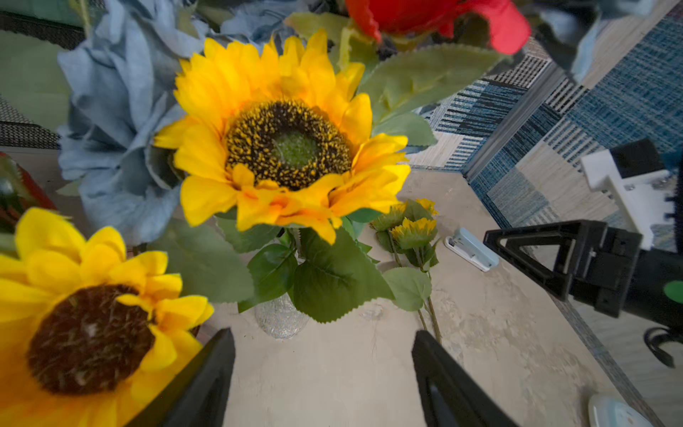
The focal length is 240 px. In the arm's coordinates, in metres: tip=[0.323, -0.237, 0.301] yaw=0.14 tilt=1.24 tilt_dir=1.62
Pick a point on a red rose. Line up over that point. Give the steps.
Red rose: at (508, 36)
Spot straight below the gripper: (269, 415)
Offset right in the image ≈ 0.034 m
Offset up in the image ≈ 0.063 m
Image right, in the arm's axes = (cos(yaw), sin(yaw)) = (cos(0.14), sin(0.14)) = (0.990, 0.140)
Image up, in the arm's axes = (-sin(yaw), cos(yaw)) = (-0.140, 0.990)
Move = offset right · image right + offset up · image up = 0.034 · (0.990, 0.140) + 0.063 · (-0.140, 0.990) = (0.025, 0.067) m
Target = tip + move = (0.323, -0.237) + (0.025, 0.067) = (0.348, -0.170) m
Length of the move = √(0.025² + 0.067²) = 0.072 m
Lined up to begin with (within 0.02 m)? 0.072 ≥ 0.02, so no
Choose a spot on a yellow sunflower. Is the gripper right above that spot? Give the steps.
Yellow sunflower: at (74, 274)
Spot straight below the gripper: (269, 415)
Offset right in the image ≈ -0.094 m
Offset up in the image ≈ 0.012 m
Image right, in the arm's axes = (cos(yaw), sin(yaw)) = (cos(0.14), sin(0.14)) = (0.990, 0.140)
Image up, in the arm's axes = (-sin(yaw), cos(yaw)) = (-0.140, 0.990)
Move = offset right · image right + offset up · image up = -0.094 · (0.990, 0.140) + 0.012 · (-0.140, 0.990) = (-0.095, -0.001) m
Target = tip + move = (0.323, -0.237) + (-0.095, -0.001) = (0.228, -0.238) m
Length of the move = √((-0.095)² + (-0.001)²) = 0.095 m
Lined up (within 0.02 m)? 0.095 ≥ 0.02, so no
